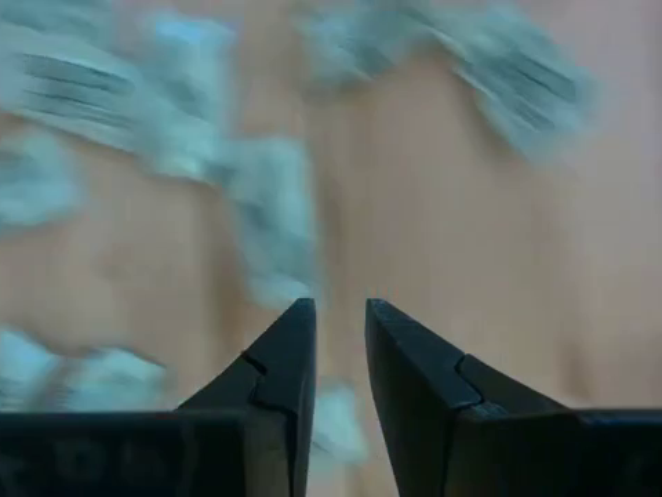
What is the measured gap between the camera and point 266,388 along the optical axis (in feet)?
0.207

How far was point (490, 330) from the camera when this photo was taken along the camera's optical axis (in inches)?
6.25

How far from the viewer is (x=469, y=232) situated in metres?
0.157

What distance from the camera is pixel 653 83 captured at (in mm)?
157

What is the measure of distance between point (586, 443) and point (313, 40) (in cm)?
13.5

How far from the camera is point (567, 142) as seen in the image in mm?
157

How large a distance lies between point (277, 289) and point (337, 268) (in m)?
0.022

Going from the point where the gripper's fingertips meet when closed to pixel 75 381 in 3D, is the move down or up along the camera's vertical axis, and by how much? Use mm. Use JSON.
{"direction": "down", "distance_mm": 28}

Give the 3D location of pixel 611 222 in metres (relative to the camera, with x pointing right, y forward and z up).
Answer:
(0.096, 0.159, 0.009)

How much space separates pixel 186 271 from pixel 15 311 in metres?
0.063

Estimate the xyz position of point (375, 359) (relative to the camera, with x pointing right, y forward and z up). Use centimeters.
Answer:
(0.9, 9.7, -2.4)

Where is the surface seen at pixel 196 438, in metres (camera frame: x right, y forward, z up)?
(-0.010, 0.034, -0.015)

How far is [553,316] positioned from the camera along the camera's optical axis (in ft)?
0.522

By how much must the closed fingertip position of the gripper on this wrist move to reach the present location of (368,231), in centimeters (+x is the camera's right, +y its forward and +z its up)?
(0.8, 4.7, 2.4)

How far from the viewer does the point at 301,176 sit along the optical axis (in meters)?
0.152

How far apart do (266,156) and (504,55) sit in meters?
0.085

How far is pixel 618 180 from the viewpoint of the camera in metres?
0.158

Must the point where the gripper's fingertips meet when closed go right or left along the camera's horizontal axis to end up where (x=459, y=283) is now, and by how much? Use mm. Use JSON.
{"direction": "right", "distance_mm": 40}

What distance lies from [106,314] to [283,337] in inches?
4.00

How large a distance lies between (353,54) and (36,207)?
118mm

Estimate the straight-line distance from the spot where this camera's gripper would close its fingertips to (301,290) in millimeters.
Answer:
42

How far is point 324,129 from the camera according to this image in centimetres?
15.4
